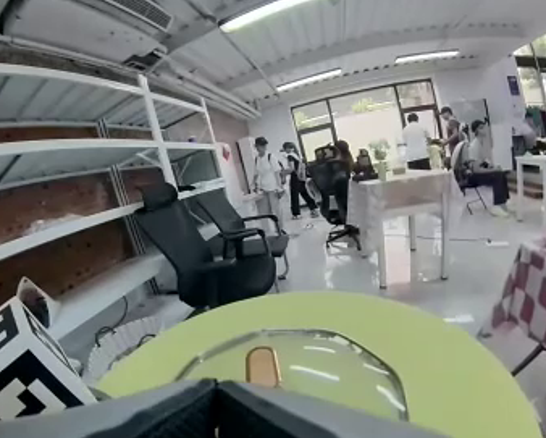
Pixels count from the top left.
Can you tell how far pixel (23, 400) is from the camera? Maybe 6.5 centimetres.
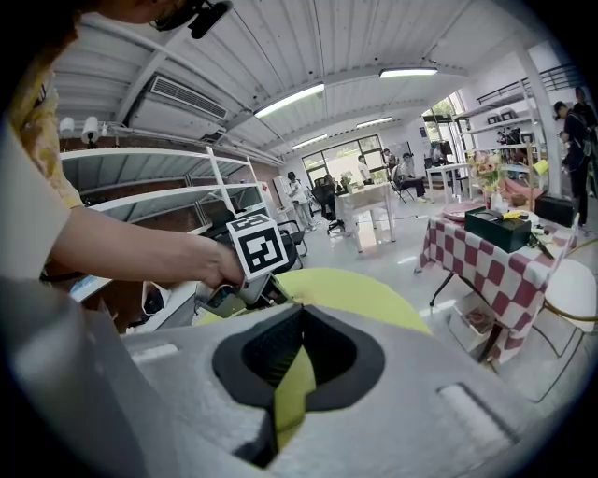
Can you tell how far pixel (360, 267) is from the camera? Maybe 154.8 centimetres.
